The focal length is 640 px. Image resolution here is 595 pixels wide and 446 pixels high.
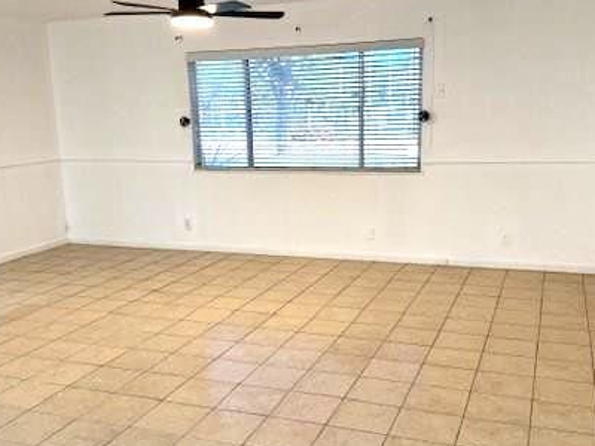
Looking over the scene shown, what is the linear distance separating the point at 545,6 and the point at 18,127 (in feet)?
16.1

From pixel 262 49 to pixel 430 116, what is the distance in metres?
1.64

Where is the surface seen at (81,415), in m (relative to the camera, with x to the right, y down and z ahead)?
(-1.02, 0.91, 2.96)

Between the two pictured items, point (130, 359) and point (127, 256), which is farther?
point (127, 256)

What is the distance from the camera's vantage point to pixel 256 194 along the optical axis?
6.12m

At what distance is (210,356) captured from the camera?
3.65 metres

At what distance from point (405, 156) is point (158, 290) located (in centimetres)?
240

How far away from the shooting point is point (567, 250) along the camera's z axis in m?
5.23

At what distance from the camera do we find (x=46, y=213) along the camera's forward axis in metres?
6.68

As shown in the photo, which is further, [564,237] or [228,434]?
[564,237]

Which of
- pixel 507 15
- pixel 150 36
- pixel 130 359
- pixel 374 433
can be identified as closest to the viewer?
pixel 374 433

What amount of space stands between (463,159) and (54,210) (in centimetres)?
426

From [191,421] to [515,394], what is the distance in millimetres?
1551

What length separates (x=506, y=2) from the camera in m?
5.08

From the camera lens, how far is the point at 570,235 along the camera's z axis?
521 cm

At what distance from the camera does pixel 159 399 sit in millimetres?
3110

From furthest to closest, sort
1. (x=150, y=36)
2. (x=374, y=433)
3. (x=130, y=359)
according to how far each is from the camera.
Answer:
(x=150, y=36), (x=130, y=359), (x=374, y=433)

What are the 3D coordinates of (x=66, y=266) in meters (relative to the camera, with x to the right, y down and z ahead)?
(-2.16, 0.41, 5.89)

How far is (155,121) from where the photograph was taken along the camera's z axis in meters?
6.39

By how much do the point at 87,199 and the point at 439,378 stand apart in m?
4.81

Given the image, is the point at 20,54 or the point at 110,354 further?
the point at 20,54

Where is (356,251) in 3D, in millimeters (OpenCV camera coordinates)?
(541, 270, 5855)

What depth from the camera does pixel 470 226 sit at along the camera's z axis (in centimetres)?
547
